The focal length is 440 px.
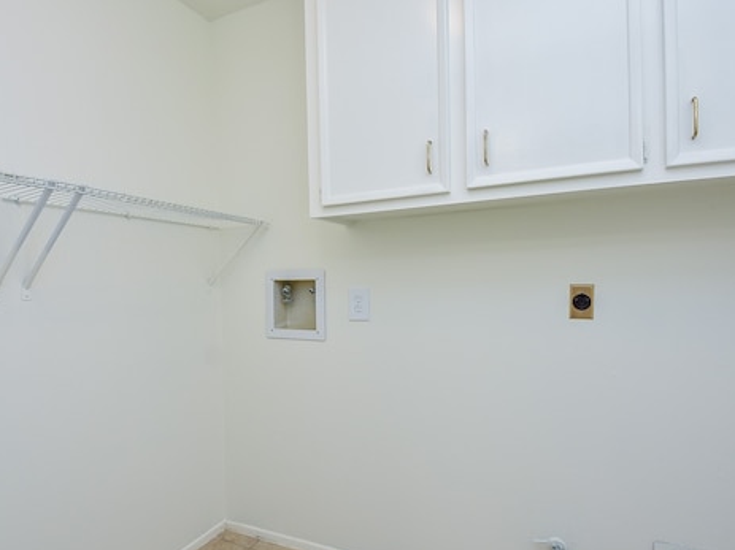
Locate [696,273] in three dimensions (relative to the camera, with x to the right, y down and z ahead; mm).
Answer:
(959, 0, 1326)

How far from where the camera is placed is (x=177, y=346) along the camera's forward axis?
5.93 feet

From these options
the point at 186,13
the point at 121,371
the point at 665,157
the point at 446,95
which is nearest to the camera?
the point at 665,157

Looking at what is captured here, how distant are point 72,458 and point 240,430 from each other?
73 centimetres

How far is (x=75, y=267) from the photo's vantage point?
143cm

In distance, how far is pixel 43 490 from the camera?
1295mm

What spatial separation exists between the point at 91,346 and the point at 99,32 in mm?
1107

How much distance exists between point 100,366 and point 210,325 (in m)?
0.54

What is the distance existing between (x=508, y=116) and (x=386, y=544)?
1.61m

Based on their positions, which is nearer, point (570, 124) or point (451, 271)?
point (570, 124)

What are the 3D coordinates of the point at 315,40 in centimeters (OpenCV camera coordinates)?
(-18, -79, 152)

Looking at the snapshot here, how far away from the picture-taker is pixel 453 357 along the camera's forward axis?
63.2 inches

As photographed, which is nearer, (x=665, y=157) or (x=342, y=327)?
(x=665, y=157)

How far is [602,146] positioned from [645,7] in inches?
13.3

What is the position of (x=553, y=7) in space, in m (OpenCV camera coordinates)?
(0.49, -0.70, 1.22)

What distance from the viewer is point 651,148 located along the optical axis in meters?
1.14

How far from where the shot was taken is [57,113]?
1409mm

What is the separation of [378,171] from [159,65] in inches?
42.9

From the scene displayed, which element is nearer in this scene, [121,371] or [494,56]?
[494,56]

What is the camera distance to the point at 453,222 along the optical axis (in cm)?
161

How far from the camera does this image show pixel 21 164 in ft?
4.27

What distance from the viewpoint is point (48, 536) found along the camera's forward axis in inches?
51.1

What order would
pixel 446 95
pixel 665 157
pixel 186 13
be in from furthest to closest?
pixel 186 13 → pixel 446 95 → pixel 665 157
